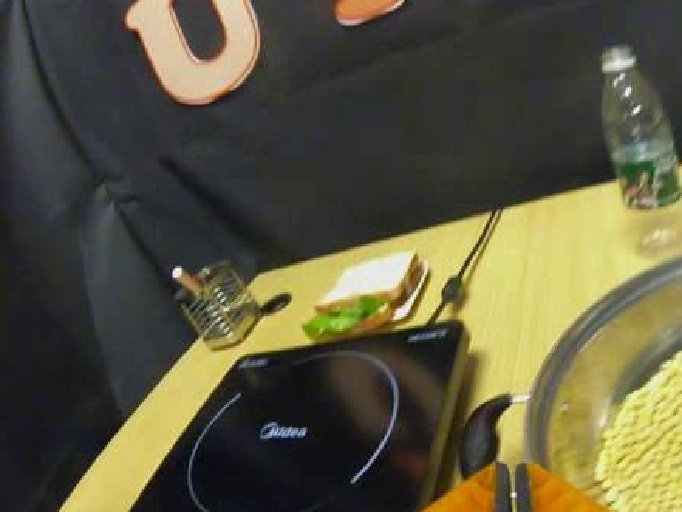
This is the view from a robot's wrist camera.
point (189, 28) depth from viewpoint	80cm
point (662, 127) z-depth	36cm
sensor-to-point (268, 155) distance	88cm
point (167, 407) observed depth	60cm
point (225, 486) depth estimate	34cm
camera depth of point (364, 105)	76cm
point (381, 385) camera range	37cm
